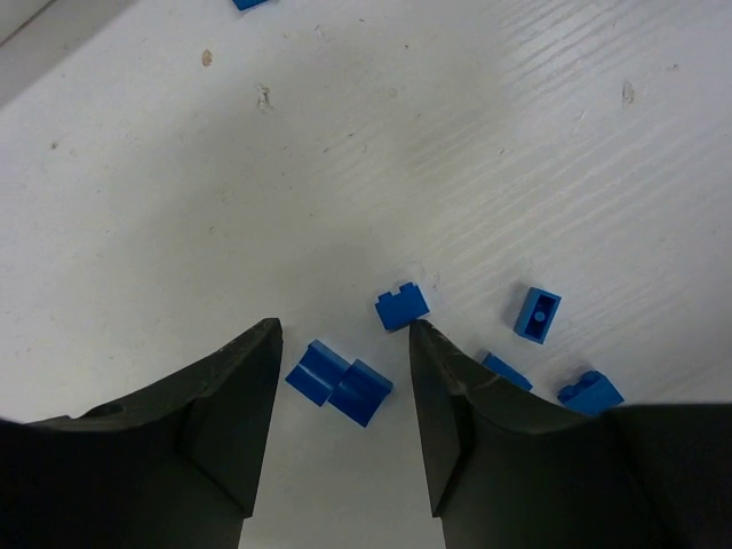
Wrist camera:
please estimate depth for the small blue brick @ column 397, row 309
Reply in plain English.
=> From where the picture was taken, the small blue brick @ column 397, row 309 is about 15 centimeters away.
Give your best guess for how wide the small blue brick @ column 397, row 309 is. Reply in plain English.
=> The physical width of the small blue brick @ column 397, row 309 comes out to 1 centimeter.
